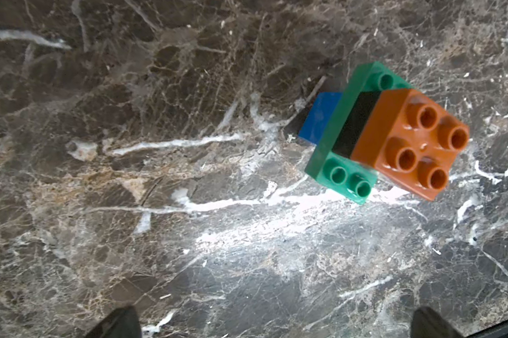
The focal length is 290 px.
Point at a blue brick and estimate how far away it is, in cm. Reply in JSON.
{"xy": [325, 102], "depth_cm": 18.6}
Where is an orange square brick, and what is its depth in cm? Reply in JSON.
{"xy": [412, 139], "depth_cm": 11.2}
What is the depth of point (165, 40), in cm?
17.5
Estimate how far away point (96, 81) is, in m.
0.172
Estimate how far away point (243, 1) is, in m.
0.180
